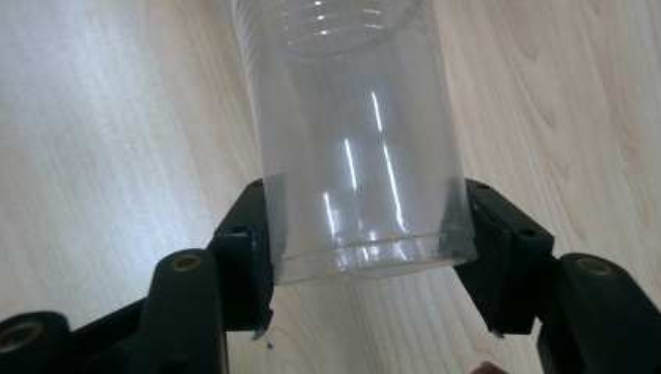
[request] depth from camera for the spot at pixel (482, 73)
Answer in millimeters. No need to be exact.
[reply] 225
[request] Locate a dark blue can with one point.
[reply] not visible
[request] Looking at this photo, would you say the spot at pixel (564, 348) is nearer to the camera than the spot at pixel (140, 139)?
[reply] yes
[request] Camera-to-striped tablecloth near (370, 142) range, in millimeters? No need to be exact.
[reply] not visible
[request] Locate the cup with one point.
[reply] (353, 140)
